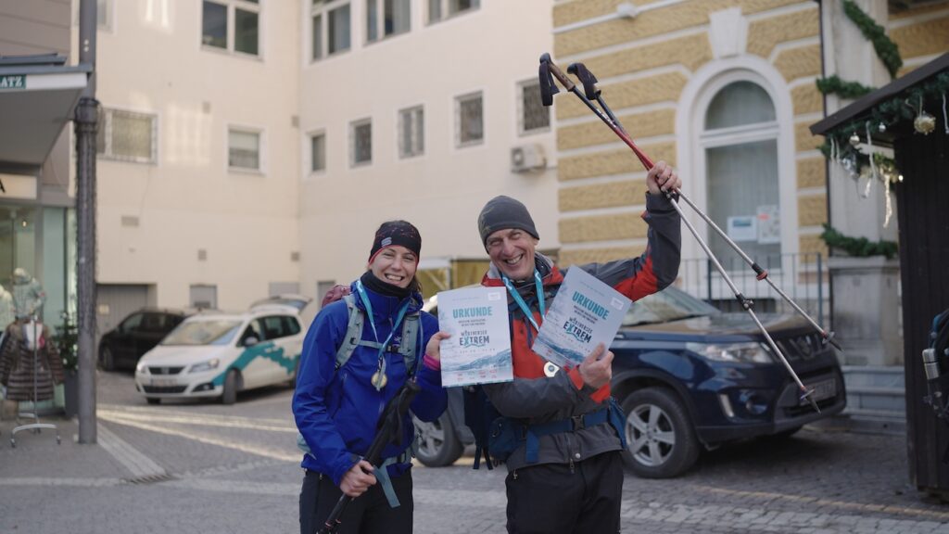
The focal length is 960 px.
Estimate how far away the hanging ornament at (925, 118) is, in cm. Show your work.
Edges: (922, 97), (914, 128)
Actual size ≈ 21.7 cm
Size in pixels = √((922 - 914)² + (128 - 97)²) = 32 px
Distance from the camera = focal length × actual size / size in pixels = 960 × 21.7 / 32 = 651.0 cm
